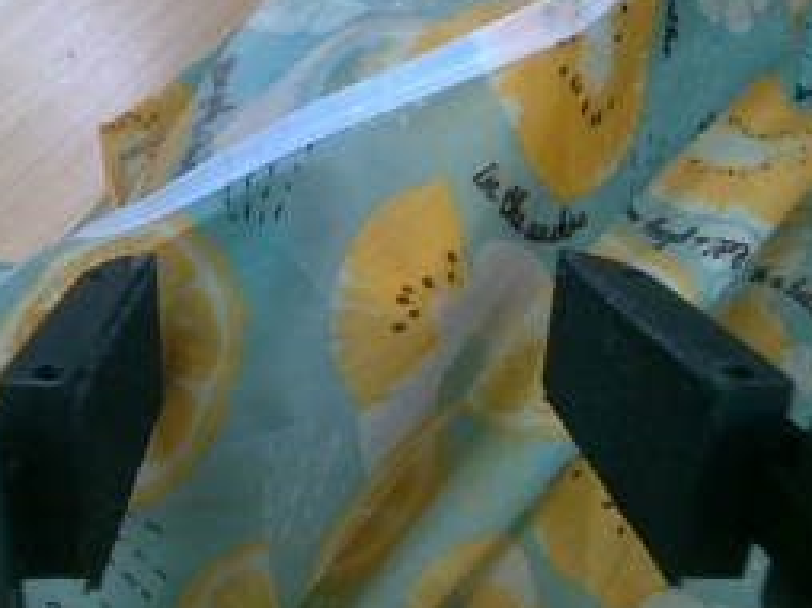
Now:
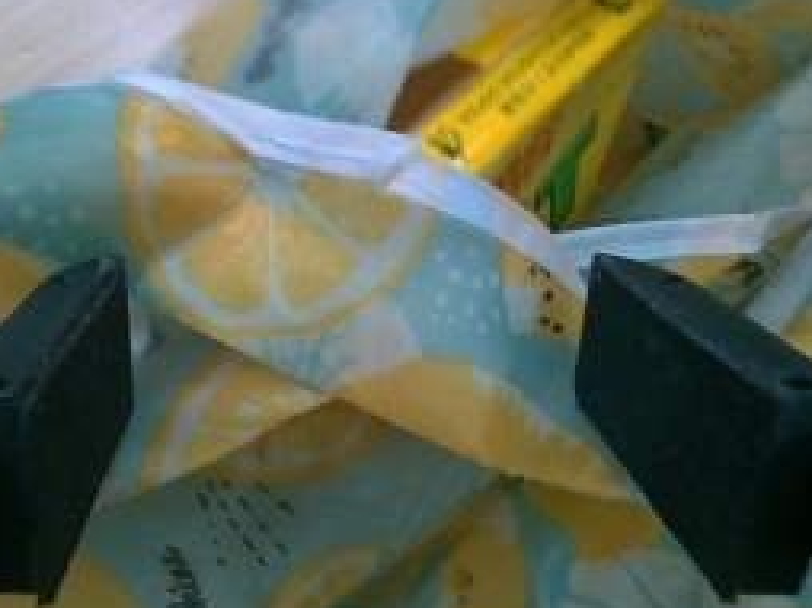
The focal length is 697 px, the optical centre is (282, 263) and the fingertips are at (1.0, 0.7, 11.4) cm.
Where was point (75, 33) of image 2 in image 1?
[10, 101]
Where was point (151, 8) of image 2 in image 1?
[85, 67]
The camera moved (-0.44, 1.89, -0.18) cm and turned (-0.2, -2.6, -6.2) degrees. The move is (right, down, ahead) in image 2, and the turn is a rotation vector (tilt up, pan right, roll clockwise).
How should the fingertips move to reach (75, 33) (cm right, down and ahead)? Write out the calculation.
In image 1: (10, 101)
Lens distortion: small
With the camera's turn undone = (10, 101) rotated by (0.2, 2.6, 6.2) degrees = (64, 75)
Disparity in y = 75 - 33 = 42 px
Pixels from centre = 75 - 263 = -188 px
Depth = (focal length × move down - pixels from centre × move ahead) / disparity = (697 × 1.89 - (-188) × (-0.18)) / 42 = (1317.33 - 33.84) / 42 = 1283.49 / 42 = 30.6 cm
Right of the camera = (x - centre x) × depth / focal length = (75 - 282) × 30.6 / 697 = -9.1 cm
Down from the camera = (y - centre y) × depth / focal length = (33 - 263) × 30.6 / 697 = -10.1 cm
Offset = (right, down, depth) - fingertips = (-9.1, -10.1, 30.6) - (1.0, 0.7, 11.4) = (-10.1, -10.8, 19.2) cm
Is that point where the fingertips would close? no
